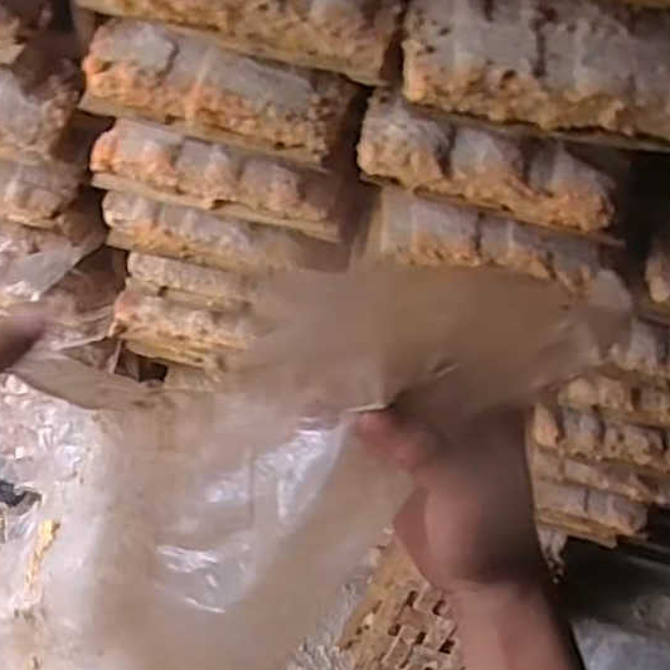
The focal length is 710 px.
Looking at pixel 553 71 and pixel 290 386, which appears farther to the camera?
pixel 553 71

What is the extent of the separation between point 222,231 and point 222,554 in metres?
0.496

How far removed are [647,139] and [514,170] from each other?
0.092 metres

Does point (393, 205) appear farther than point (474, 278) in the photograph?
Yes

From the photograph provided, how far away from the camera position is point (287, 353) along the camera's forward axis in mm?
287

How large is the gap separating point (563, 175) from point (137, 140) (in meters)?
0.377

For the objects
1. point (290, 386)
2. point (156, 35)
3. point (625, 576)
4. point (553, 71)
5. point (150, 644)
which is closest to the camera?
point (290, 386)

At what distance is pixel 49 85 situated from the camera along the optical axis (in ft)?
2.479

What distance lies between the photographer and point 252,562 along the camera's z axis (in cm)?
32.0

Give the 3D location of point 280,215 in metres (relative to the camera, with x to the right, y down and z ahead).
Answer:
(-0.059, -0.105, 0.730)

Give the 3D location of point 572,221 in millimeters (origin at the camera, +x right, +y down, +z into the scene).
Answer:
(185, -80, 667)

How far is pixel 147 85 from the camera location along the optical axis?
636 mm

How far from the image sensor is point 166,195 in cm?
73.1

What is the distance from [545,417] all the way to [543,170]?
0.336 m

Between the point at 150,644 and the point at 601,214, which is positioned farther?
the point at 601,214

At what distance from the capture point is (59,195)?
31.50 inches

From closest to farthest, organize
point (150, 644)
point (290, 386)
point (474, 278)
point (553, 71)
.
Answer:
1. point (474, 278)
2. point (290, 386)
3. point (150, 644)
4. point (553, 71)

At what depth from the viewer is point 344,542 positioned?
0.324m

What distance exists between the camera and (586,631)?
4.168 ft

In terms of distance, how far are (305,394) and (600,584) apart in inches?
44.48

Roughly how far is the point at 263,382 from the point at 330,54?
38.0 cm

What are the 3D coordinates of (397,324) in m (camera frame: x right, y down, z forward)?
(0.019, -0.001, 0.265)

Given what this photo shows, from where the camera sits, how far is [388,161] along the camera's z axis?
0.656 metres
